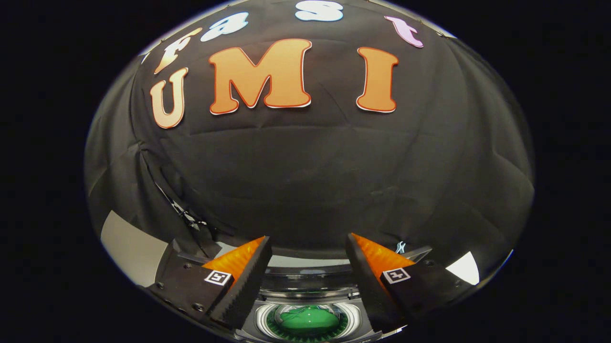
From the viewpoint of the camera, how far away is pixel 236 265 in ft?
0.292

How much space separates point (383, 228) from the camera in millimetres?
861

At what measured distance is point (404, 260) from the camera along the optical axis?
0.279 feet

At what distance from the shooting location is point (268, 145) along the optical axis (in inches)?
21.95

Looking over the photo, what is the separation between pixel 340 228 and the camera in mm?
806

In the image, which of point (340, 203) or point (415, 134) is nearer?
point (415, 134)

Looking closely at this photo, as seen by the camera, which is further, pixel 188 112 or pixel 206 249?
pixel 206 249

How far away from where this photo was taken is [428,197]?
25.87 inches

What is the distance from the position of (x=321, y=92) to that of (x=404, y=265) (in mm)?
552

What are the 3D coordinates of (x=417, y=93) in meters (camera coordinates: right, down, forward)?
(0.439, -0.393, 0.424)

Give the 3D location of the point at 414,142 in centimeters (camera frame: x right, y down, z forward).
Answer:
(44.4, -17.1, 53.8)

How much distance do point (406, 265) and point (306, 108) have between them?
21.17 inches

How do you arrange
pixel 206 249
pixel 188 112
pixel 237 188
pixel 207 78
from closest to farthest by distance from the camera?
1. pixel 207 78
2. pixel 188 112
3. pixel 237 188
4. pixel 206 249

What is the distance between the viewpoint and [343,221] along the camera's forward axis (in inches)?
30.42

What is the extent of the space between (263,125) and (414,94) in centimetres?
61.3

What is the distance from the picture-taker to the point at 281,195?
0.686 metres

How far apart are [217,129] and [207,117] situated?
0.261 ft
